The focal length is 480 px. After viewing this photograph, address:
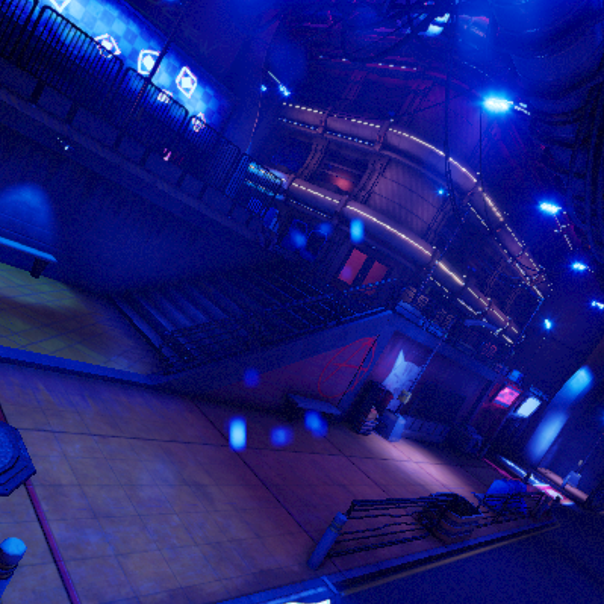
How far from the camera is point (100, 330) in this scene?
1371 centimetres

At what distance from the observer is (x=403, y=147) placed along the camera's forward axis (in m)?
26.3

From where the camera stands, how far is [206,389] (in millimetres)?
13218

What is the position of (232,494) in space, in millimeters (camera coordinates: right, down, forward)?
(-1355, 3762, 9324)

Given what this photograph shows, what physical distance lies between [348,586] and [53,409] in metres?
6.35

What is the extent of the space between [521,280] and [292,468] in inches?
1276

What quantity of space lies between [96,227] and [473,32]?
18453 mm

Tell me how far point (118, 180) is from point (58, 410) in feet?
30.4

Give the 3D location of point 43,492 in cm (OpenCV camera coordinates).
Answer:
(-361, 268, 671)

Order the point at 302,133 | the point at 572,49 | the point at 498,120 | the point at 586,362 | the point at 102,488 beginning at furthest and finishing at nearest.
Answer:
the point at 586,362 → the point at 302,133 → the point at 498,120 → the point at 572,49 → the point at 102,488

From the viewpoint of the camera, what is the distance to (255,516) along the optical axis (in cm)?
898

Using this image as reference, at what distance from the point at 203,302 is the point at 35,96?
792 centimetres

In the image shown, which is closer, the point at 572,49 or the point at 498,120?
the point at 572,49

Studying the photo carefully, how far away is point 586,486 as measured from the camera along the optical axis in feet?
122

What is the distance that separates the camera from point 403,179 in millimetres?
26940

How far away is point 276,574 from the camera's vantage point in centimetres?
770

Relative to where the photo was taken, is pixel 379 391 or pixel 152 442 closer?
pixel 152 442

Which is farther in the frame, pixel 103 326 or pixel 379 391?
pixel 379 391

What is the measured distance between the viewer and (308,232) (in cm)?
2988

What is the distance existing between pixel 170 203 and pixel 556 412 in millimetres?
30816

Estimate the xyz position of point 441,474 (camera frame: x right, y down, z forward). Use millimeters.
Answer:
(5595, 6963, 19179)

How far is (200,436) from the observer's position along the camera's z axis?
1096cm

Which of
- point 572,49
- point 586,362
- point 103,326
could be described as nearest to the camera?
point 572,49
